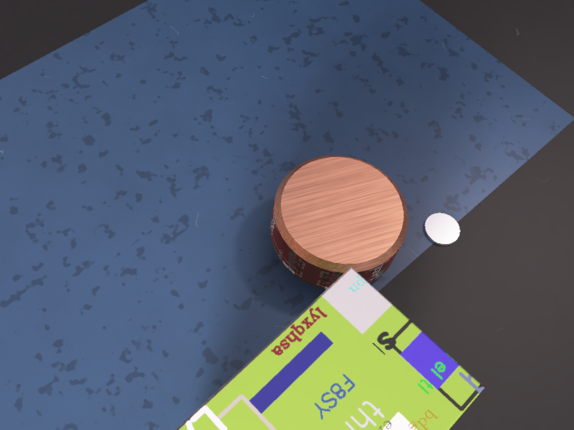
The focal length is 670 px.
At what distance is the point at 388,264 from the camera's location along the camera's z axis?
42.0 cm

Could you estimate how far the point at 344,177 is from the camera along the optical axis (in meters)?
0.428

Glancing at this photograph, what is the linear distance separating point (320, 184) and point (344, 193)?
0.016m

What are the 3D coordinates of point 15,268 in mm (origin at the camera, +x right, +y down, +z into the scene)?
(-170, 33, 412)

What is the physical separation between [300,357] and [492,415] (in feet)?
0.711

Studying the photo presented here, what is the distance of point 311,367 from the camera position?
0.227m

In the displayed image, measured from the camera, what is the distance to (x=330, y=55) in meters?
0.526

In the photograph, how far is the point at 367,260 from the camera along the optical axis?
400 mm

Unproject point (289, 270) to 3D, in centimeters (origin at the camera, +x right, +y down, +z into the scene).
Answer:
(0.2, 3.6, 42.6)

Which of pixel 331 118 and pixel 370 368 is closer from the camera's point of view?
pixel 370 368

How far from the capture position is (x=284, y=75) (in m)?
0.511

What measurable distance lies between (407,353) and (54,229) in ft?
0.907

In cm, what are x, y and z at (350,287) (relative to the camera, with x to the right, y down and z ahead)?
(2.3, 2.7, 24.3)

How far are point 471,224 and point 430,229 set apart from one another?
0.031m

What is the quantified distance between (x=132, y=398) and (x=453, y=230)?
0.769 ft

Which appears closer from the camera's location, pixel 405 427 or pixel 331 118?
pixel 405 427

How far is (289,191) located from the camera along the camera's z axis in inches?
16.48

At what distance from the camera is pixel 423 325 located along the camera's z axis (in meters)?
0.421

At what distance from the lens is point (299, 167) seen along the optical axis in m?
0.429

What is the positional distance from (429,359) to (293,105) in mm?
299
